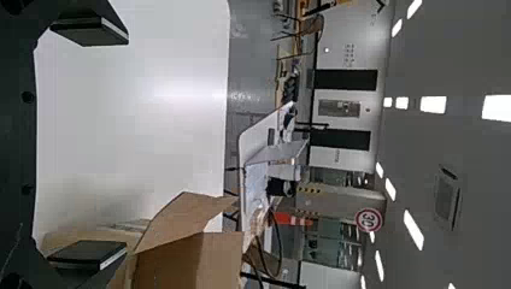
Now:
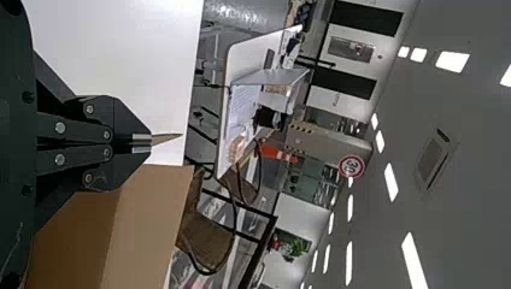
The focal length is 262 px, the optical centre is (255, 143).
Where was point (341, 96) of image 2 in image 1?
[341, 152]
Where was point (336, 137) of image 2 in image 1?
[346, 192]
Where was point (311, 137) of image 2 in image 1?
[321, 197]
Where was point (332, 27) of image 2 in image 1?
[317, 92]
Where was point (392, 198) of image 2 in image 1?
[419, 246]
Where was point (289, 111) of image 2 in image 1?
[297, 178]
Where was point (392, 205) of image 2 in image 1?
[422, 253]
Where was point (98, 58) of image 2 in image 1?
[170, 173]
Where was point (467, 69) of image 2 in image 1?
[448, 109]
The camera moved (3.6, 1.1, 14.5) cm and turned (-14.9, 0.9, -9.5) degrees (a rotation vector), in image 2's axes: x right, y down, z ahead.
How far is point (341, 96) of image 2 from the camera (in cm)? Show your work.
Match in image 1: (341, 152)
Lens distortion: small
Without the rotation = (341, 152) rotated by (14.9, -0.9, 9.5) degrees = (341, 97)
Disparity in y = 97 - 96 = 1 px, too small to triangulate
Estimated depth ≈ 965.3 cm
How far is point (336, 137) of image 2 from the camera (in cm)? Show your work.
Match in image 1: (346, 192)
Lens distortion: small
Without the rotation = (346, 192) rotated by (14.9, -0.9, 9.5) degrees = (336, 137)
Disparity in x = 336 - 336 = 0 px, too small to triangulate
Estimated depth ≈ 796.9 cm
